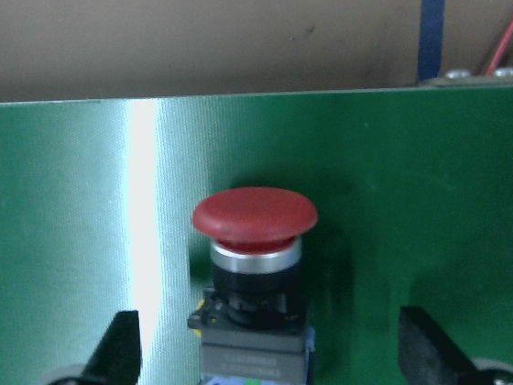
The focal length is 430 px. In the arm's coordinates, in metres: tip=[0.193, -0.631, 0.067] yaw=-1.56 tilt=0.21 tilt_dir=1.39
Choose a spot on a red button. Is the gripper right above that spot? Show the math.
Red button: at (250, 220)
Going straight down, the gripper lands at: (266, 318)
Gap right in the image ≈ -0.001 m
Gap up in the image ≈ 0.044 m
Image right, in the arm's axes = (cos(yaw), sin(yaw)) = (cos(-1.56), sin(-1.56)) = (0.011, -1.000)
Image up, in the arm's axes = (-sin(yaw), cos(yaw)) = (1.000, 0.011)
Move = gap right × image right + gap up × image up = -0.001 × (0.011, -1.000) + 0.044 × (1.000, 0.011) = (0.044, 0.001) m
New position = tip + move = (0.193, -0.631) + (0.044, 0.001) = (0.237, -0.630) m
Distance to move = √(0.044² + 0.001²) = 0.044 m
Lined up (within 0.02 m)? 0.044 ≥ 0.02, so no
